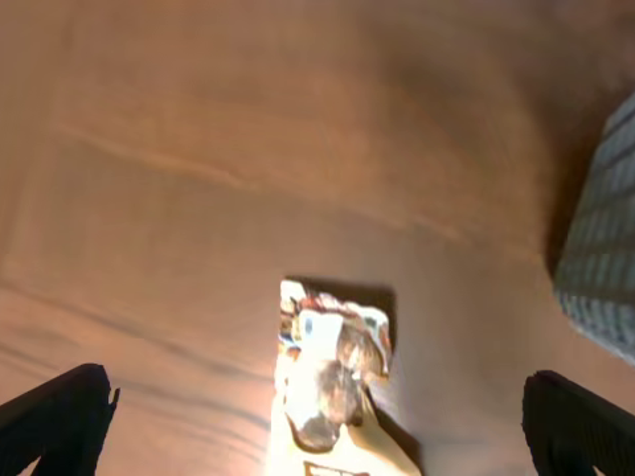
Input: how far the beige pouch at x=334, y=357 from the point at x=512, y=208
Answer in a sentence.
Output: The segment joining the beige pouch at x=334, y=357 and the point at x=512, y=208 has a length of 22.9 cm.
Input: Can you tell how far the beige pouch at x=334, y=357 is from the camera? Answer in a sentence.
Output: The depth of the beige pouch at x=334, y=357 is 40.5 cm.
Input: What's the spatial distance between the point at x=330, y=427 and the point at x=545, y=41? Answer in a sentence.
Output: The straight-line distance between the point at x=330, y=427 and the point at x=545, y=41 is 43.6 cm.
Input: Compute the depth of the point at x=545, y=41 in camera coordinates. Answer in a sentence.
Output: The image puts the point at x=545, y=41 at a depth of 43.2 cm.
Input: How far from the camera would you say the point at x=495, y=372 is? Answer in a sentence.
Output: The range from the camera to the point at x=495, y=372 is 41.8 cm.
Input: distance from the point at x=179, y=370 to the point at x=492, y=77? Answer in a sentence.
Output: The point at x=179, y=370 and the point at x=492, y=77 are 45.3 cm apart.
Input: Find the real distance, not the image one, between the point at x=294, y=250 and the point at x=495, y=372. Answer in a sentence.
Output: The distance of the point at x=294, y=250 from the point at x=495, y=372 is about 23.4 cm.
Input: Does the gap between the lens and the point at x=179, y=370 exceed 21 cm? Answer yes or no.
Output: yes
